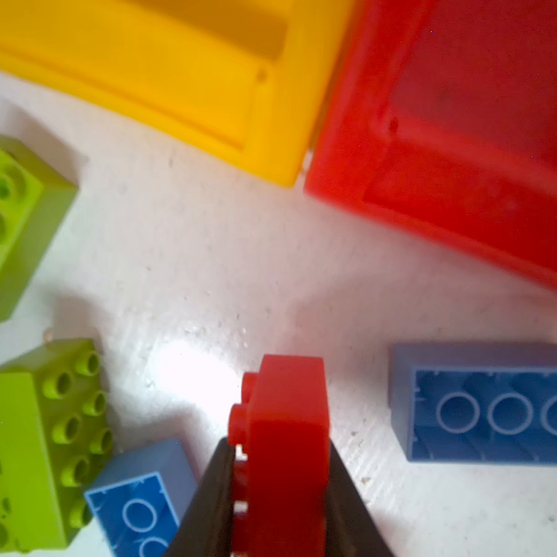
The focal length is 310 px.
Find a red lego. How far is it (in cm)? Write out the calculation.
Location: (279, 422)
Opposite edges: (247, 455), (329, 455)
Size in pixels = 329 − 247 = 82 px
Actual size ≈ 1.9 cm
Depth = focal length × actual size / size in pixels = 310 × 1.9 / 82 = 7.2 cm
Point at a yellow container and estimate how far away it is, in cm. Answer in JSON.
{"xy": [220, 70], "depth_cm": 7.2}
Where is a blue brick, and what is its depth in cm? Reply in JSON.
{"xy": [508, 403], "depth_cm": 10.3}
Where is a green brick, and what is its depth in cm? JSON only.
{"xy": [0, 198], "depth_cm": 10.5}
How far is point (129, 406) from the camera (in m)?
0.14
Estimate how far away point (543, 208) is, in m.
0.07
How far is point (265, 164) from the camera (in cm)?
8.3
